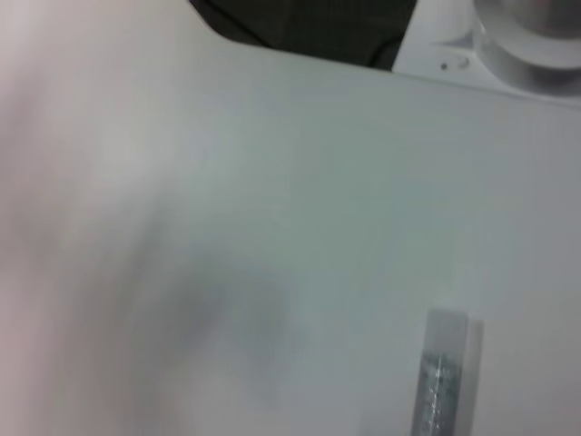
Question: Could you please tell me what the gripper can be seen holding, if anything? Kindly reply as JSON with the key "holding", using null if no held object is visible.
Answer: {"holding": null}

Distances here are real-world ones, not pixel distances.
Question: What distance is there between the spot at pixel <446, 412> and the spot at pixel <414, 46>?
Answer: around 61 cm

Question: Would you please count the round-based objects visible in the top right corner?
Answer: Just one

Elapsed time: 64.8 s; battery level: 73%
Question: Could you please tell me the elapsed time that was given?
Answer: 64.8 s

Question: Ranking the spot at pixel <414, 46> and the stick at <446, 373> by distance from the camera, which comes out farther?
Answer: the spot at pixel <414, 46>

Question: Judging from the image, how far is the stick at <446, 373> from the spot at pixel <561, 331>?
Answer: around 5 cm

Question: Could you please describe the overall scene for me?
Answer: The view is mostly a plain, pale surface with soft, blurry shading on the left. A narrow, partly see-through object with a textured grey section is at the lower right, and part of a white and grey rounded object is at the upper right. A dark area lies beyond the surface's edge at the top.

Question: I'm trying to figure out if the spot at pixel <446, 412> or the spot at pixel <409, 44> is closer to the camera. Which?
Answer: the spot at pixel <446, 412>

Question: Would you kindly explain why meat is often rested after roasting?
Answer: Resting lets the juices settle so that less is lost when the meat is sliced.

